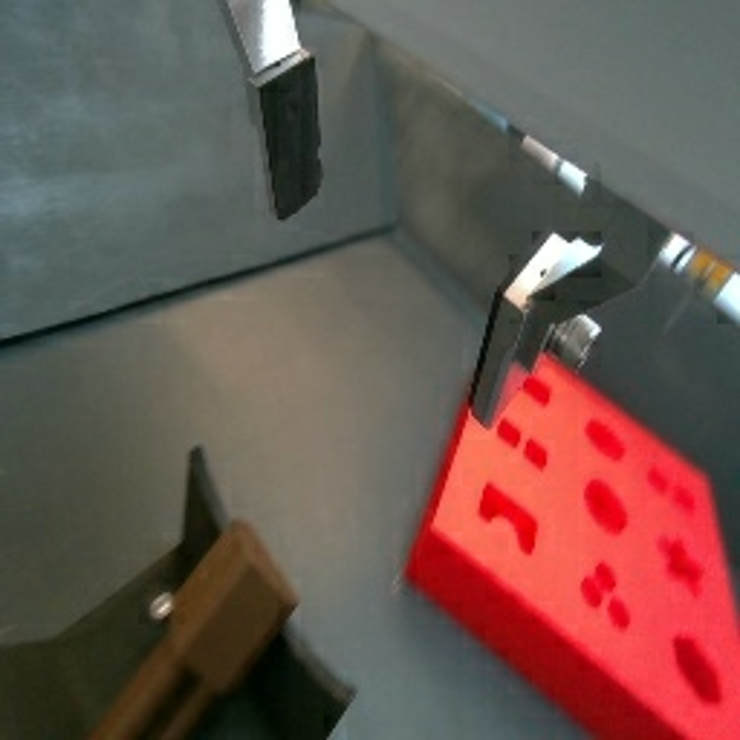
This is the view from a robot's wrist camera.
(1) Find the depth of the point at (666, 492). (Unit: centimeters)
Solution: About 40.0 cm from the camera.
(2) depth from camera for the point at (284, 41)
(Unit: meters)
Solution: 0.139 m, roughly.
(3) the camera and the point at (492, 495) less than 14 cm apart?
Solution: no
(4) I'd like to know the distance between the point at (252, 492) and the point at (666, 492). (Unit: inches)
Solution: 14.1 in or so.
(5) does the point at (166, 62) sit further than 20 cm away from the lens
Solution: yes
